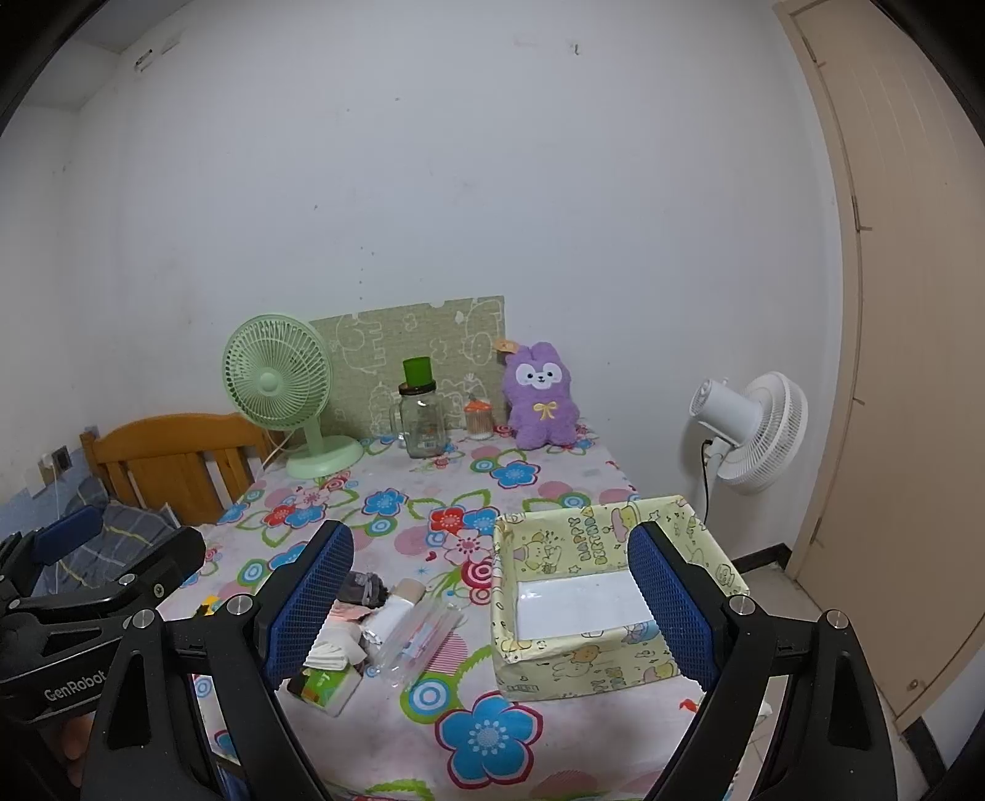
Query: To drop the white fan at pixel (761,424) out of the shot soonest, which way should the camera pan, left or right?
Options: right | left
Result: left
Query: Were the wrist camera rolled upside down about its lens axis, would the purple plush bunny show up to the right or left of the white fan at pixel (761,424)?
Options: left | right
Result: right
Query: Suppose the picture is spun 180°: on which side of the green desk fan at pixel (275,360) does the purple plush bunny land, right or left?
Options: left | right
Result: left
